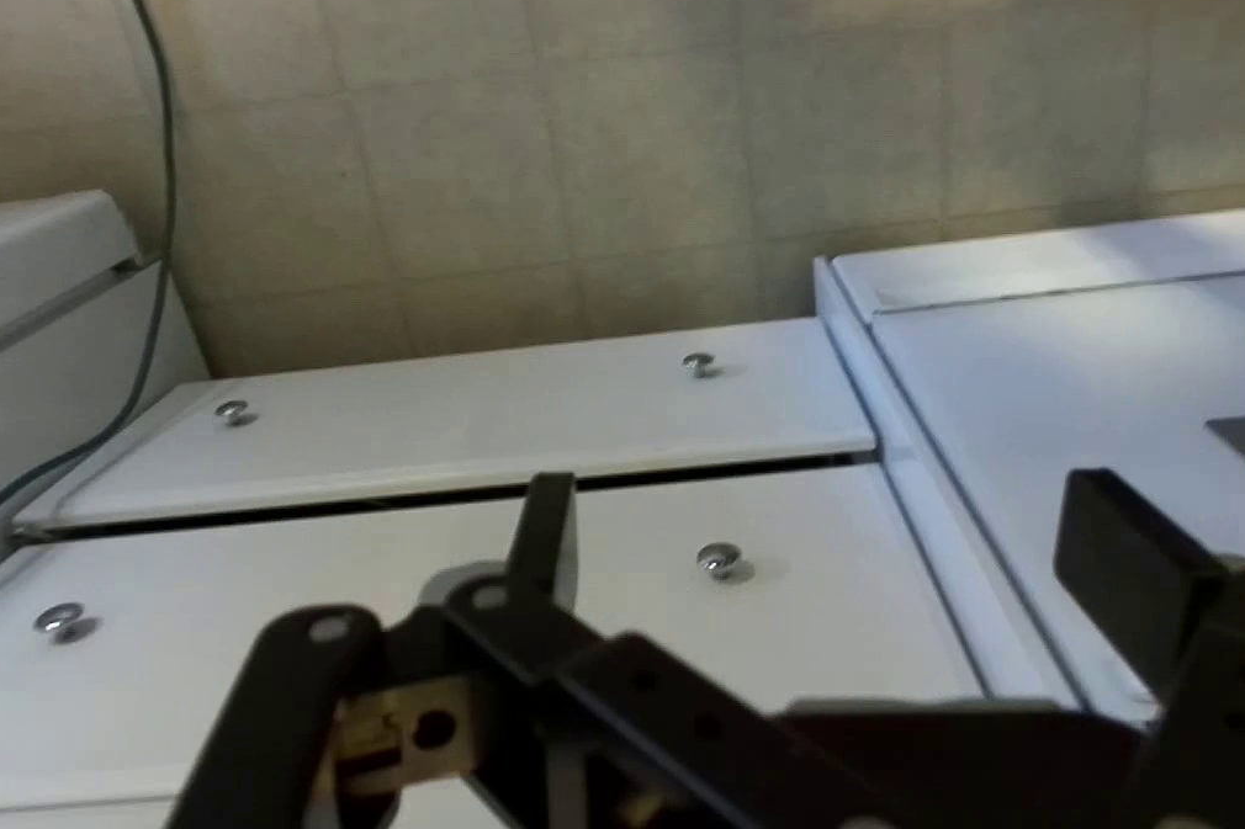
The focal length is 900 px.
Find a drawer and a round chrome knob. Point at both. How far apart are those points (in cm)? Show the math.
Drawer: pixel (589, 408), depth ≈ 85.2 cm
Round chrome knob: pixel (721, 553), depth ≈ 62.5 cm
Difference across the image ≈ 14.4 cm
Depth difference = 85.2 − 62.5 = 22.7 cm
Straight-line distance = √(difference across the image² + depth difference²) = √(14.4² + 22.7²) = 26.9 cm
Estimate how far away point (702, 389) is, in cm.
86.3
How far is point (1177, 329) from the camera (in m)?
0.74
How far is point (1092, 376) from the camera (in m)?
0.69
